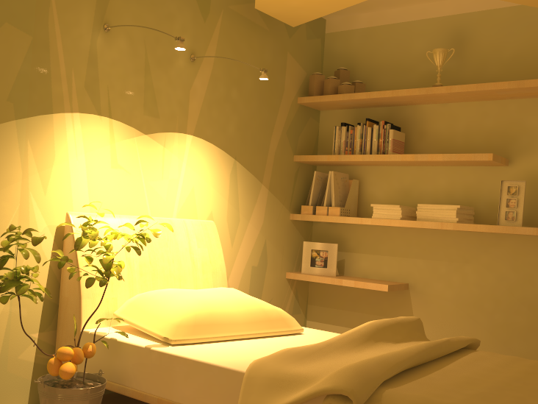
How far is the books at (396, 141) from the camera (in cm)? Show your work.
Edge pixels: (394, 129), (393, 154)
Real size: about 15.7 cm
Size in pixels = sqrt((394 - 393)^2 + (154 - 129)^2) = 25 px
Focal length: about 650 px
Depth = focal length * real size / size in pixels = 650 * 15.7 / 25 = 408.2 cm
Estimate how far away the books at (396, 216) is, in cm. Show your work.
Edge pixels: (372, 216), (416, 218)
Real size: about 28.2 cm
Size in pixels = sqrt((416 - 372)^2 + (218 - 216)^2) = 44 px
Depth = focal length * real size / size in pixels = 650 * 28.2 / 44 = 416.6 cm
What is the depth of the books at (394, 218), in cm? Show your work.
Edge pixels: (372, 216), (416, 218)
Real size: about 28.1 cm
Size in pixels = sqrt((416 - 372)^2 + (218 - 216)^2) = 44 px
Depth = focal length * real size / size in pixels = 650 * 28.1 / 44 = 415.1 cm
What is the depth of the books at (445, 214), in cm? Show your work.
Edge pixels: (416, 213), (474, 214)
Real size: about 35.0 cm
Size in pixels = sqrt((474 - 416)^2 + (214 - 213)^2) = 58 px
Depth = focal length * real size / size in pixels = 650 * 35.0 / 58 = 392.2 cm
